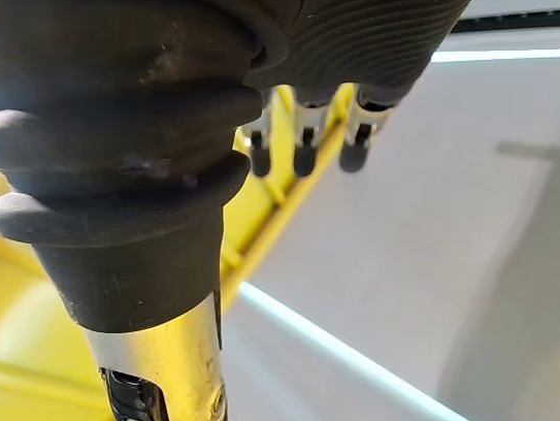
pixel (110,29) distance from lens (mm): 39
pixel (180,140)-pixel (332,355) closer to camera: pixel (180,140)
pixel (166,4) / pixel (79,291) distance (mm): 54
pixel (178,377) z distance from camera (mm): 77
